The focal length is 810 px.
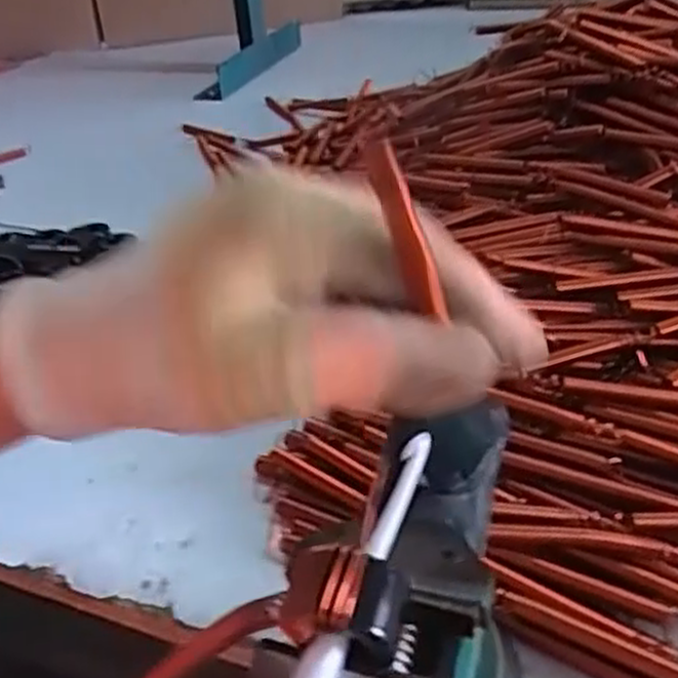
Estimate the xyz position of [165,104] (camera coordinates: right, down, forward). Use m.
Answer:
(-0.221, -0.299, 1.014)

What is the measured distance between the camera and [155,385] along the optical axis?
0.212 metres

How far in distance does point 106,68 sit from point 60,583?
869 millimetres

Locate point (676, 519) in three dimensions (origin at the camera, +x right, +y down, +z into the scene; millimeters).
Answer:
(124, 66, 308)

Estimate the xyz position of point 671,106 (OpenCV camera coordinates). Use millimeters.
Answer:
(199, -140, 488)

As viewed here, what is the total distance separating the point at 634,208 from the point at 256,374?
0.307 meters

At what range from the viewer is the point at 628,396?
0.361m

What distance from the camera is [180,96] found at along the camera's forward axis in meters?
1.003

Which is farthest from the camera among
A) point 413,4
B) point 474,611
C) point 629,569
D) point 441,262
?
point 413,4

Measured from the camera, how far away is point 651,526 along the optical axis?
0.306m

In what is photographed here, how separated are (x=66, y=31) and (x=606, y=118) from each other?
0.923 meters

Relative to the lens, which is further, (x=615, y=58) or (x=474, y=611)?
(x=615, y=58)

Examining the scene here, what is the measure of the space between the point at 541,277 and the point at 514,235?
41 mm

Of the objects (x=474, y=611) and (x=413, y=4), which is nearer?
(x=474, y=611)

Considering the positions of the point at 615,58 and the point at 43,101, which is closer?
the point at 615,58

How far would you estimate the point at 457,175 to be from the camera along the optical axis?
0.511 metres

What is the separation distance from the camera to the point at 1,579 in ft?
1.111

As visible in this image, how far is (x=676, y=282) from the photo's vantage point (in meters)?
0.410

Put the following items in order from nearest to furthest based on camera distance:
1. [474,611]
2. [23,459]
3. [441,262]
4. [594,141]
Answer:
[474,611] < [441,262] < [23,459] < [594,141]

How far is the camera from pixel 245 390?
0.211 metres

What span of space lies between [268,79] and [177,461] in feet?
2.453

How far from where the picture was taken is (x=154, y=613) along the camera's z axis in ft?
1.028

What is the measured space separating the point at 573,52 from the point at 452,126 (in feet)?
0.289
